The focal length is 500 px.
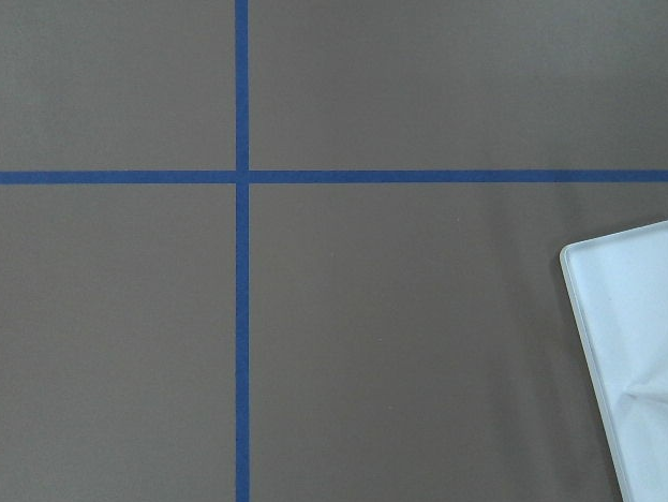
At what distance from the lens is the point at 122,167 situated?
375 mm

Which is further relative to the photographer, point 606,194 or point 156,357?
point 606,194

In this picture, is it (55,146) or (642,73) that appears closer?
(55,146)

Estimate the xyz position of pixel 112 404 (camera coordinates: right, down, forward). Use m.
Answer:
(-0.162, 0.112, 0.362)

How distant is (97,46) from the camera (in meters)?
0.381

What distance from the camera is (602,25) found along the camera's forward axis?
40.9 cm

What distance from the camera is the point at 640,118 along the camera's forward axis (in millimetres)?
405

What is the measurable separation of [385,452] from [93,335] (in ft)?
0.761

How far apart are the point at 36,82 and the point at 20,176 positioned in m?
0.073

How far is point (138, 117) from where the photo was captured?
37.9 centimetres

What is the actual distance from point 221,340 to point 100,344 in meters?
0.088

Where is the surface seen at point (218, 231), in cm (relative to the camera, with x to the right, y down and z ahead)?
(-8.7, -1.5, 37.7)

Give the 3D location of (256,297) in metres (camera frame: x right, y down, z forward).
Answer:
(-0.058, 0.035, 0.374)

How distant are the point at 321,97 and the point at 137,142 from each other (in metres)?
0.144

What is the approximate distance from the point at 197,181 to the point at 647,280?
0.359 meters

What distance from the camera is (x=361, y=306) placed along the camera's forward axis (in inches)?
14.92

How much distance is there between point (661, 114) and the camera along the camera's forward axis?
0.407 meters

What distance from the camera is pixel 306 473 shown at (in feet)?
1.203

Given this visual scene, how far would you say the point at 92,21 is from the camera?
382 mm

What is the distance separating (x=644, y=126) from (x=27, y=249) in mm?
491

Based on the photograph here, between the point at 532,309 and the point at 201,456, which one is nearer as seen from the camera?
the point at 201,456
